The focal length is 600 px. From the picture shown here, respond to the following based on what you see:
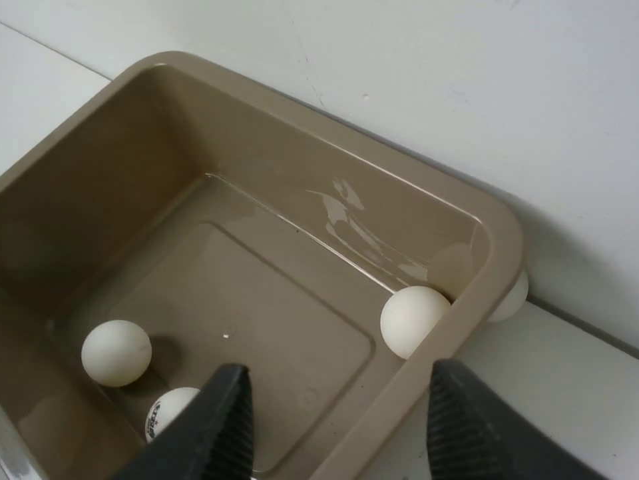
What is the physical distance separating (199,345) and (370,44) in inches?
8.27

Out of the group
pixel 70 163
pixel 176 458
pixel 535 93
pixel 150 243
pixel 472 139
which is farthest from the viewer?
pixel 150 243

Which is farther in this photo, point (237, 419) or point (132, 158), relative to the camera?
point (132, 158)

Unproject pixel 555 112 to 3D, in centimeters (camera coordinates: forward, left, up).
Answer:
(22.3, -8.6, 4.7)

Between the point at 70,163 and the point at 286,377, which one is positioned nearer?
the point at 286,377

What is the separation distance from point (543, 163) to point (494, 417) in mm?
180

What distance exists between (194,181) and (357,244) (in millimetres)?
158

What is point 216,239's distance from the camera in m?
0.421

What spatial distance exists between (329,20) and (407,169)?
7.7 cm

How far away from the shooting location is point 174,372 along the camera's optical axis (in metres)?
0.370

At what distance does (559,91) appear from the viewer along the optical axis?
21.5 cm

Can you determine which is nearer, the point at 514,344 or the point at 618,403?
the point at 618,403

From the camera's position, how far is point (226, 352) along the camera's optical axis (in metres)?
0.367

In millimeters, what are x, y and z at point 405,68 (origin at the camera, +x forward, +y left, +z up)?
(263, -37, 74)

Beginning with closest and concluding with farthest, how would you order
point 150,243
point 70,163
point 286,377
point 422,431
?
point 422,431, point 286,377, point 70,163, point 150,243

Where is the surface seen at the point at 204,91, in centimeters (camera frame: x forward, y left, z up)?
(37.8, 7.2, 9.2)

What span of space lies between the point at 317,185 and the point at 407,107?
88 millimetres

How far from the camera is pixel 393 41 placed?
0.837 ft

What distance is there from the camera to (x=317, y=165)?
1.109 ft

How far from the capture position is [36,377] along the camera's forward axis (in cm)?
33.8

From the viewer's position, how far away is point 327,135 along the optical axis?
31.7 cm

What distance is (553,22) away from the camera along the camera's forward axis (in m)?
0.195

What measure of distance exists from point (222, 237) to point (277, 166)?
77 mm
